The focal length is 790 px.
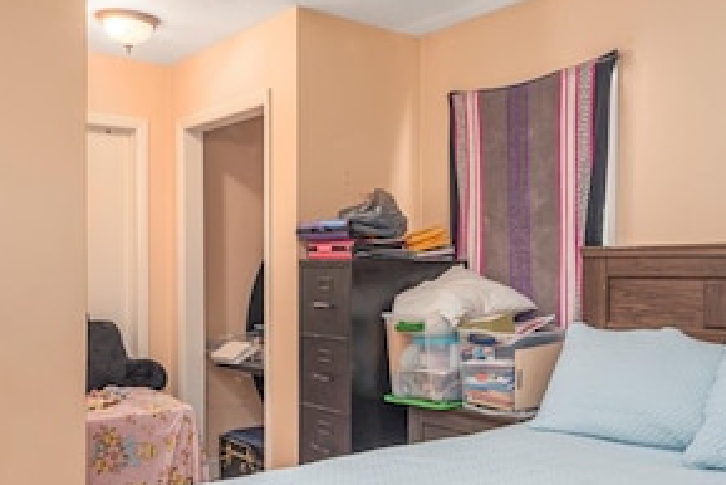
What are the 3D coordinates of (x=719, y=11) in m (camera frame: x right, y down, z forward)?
(1.25, -0.80, 2.74)

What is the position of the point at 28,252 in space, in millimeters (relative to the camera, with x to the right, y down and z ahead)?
(-1196, 44, 2952)

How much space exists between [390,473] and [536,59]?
6.82 feet

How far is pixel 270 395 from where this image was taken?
12.3 ft

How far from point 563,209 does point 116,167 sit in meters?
2.61

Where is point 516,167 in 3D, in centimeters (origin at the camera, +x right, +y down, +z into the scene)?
(67, -32, 341)

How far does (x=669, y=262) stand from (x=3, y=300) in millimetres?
2374

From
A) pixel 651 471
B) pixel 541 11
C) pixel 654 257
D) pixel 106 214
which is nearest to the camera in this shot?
pixel 651 471

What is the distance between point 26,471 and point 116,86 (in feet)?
7.55

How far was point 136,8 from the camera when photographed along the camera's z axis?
12.0ft

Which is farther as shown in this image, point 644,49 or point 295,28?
point 295,28

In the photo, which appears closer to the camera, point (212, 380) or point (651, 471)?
point (651, 471)

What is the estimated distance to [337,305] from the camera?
3.32 meters

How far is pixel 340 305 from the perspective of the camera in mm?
3308

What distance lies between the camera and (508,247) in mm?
3439

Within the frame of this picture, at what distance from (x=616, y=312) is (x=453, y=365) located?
66 cm

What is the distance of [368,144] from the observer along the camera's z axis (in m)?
3.78

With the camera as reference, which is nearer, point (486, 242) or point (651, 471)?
point (651, 471)

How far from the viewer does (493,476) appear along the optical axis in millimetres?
1942

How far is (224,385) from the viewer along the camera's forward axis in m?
4.78

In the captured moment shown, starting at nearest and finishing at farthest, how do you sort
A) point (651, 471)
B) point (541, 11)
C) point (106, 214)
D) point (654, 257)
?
1. point (651, 471)
2. point (654, 257)
3. point (541, 11)
4. point (106, 214)

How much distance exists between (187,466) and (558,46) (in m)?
2.48

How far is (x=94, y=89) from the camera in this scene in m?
4.40
